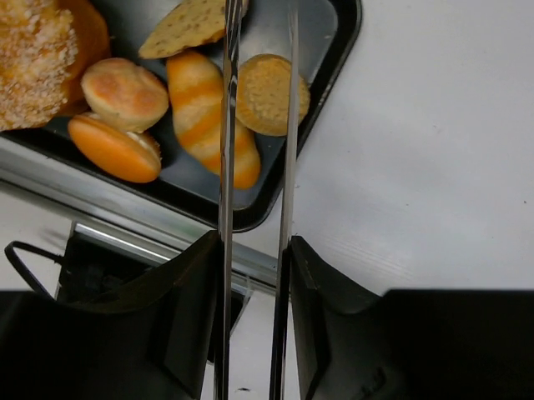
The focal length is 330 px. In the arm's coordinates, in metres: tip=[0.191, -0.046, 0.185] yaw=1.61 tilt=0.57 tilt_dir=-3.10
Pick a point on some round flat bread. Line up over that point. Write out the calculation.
Round flat bread: pixel (271, 94)
Spot straight below the gripper: (261, 168)
Error right in the image ≈ 0.009 m
Error up in the image ≈ 0.064 m
Image right, in the arm's axes = (cos(yaw), sin(yaw)) = (cos(1.61), sin(1.61)) = (-0.039, 0.999)
Image up, in the arm's axes = (-sin(yaw), cos(yaw)) = (-0.999, -0.039)
Move = error right × image right + error up × image up = 0.009 × (-0.039, 0.999) + 0.064 × (-0.999, -0.039) = (-0.064, 0.006) m
Target = tip + move = (0.191, -0.046) + (-0.064, 0.006) = (0.127, -0.040) m
Distance to move = √((-0.064)² + 0.006²) = 0.064 m
Already lined up (within 0.02 m)? 0.064 ≥ 0.02, so no
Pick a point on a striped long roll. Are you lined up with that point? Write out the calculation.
Striped long roll: pixel (205, 117)
Spot straight below the gripper: (261, 168)
Error right in the image ≈ -0.046 m
Error up in the image ≈ 0.046 m
Image right, in the arm's axes = (cos(yaw), sin(yaw)) = (cos(1.61), sin(1.61)) = (-0.039, 0.999)
Image up, in the arm's axes = (-sin(yaw), cos(yaw)) = (-0.999, -0.039)
Move = error right × image right + error up × image up = -0.046 × (-0.039, 0.999) + 0.046 × (-0.999, -0.039) = (-0.044, -0.048) m
Target = tip + move = (0.191, -0.046) + (-0.044, -0.048) = (0.147, -0.094) m
Distance to move = √((-0.044)² + (-0.048)²) = 0.065 m
Lined up (within 0.02 m)? 0.065 ≥ 0.02, so no
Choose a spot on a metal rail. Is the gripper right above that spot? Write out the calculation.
Metal rail: pixel (51, 179)
Spot straight below the gripper: (261, 168)
Error right in the image ≈ -0.220 m
Error up in the image ≈ -0.021 m
Image right, in the arm's axes = (cos(yaw), sin(yaw)) = (cos(1.61), sin(1.61)) = (-0.039, 0.999)
Image up, in the arm's axes = (-sin(yaw), cos(yaw)) = (-0.999, -0.039)
Move = error right × image right + error up × image up = -0.220 × (-0.039, 0.999) + (-0.021) × (-0.999, -0.039) = (0.030, -0.219) m
Target = tip + move = (0.191, -0.046) + (0.030, -0.219) = (0.221, -0.265) m
Distance to move = √(0.030² + (-0.219)²) = 0.221 m
Lined up (within 0.02 m)? 0.221 ≥ 0.02, so no
